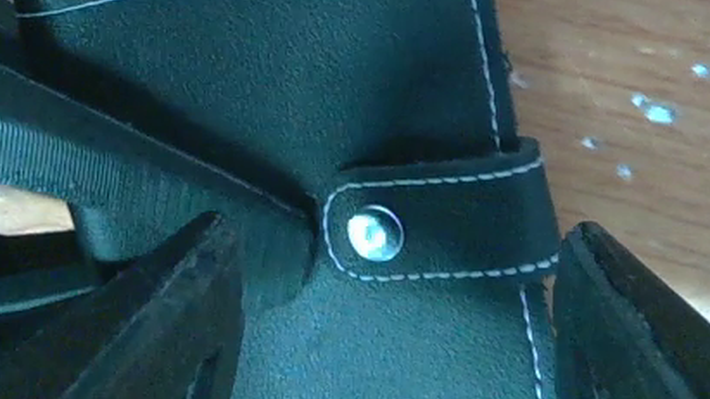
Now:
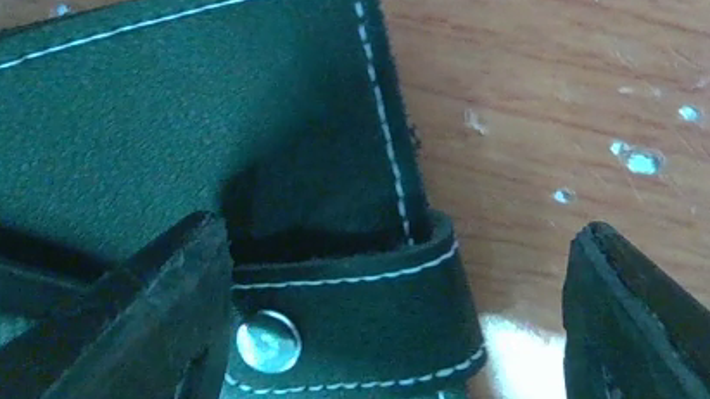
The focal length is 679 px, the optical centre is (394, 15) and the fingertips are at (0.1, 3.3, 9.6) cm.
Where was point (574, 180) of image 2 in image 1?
[600, 128]
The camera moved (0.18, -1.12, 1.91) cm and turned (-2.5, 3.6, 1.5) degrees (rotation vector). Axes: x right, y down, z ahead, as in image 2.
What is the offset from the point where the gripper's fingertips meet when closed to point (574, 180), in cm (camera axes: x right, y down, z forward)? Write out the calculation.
Same point in image 1: (600, 128)
Lens distortion: small
With the camera's turn undone = (600, 128) rotated by (2.5, -3.6, -1.5) degrees = (556, 91)
Disparity in y = 91 - 180 = -89 px
Pixels from centre = 91 - 15 = 76 px
Depth = (focal length × move down - pixels from centre × move ahead) / disparity = (679 × (-1.12) - 76 × 1.91) / (-89) = (-760.48 - 145.16) / (-89) = -905.64 / (-89) = 10.2 cm
Right of the camera = (x - centre x) × depth / focal length = (574 - 394) × 10.2 / 679 = 2.7 cm
Down from the camera = (y - centre y) × depth / focal length = (180 - 15) × 10.2 / 679 = 2.5 cm
From the fingertips = (right, down, depth) - fingertips = (2.7, 2.5, 10.2) - (0.1, 3.3, 9.6) = (2.6, -0.8, 0.6) cm
Is that point where the fingertips would close? maybe
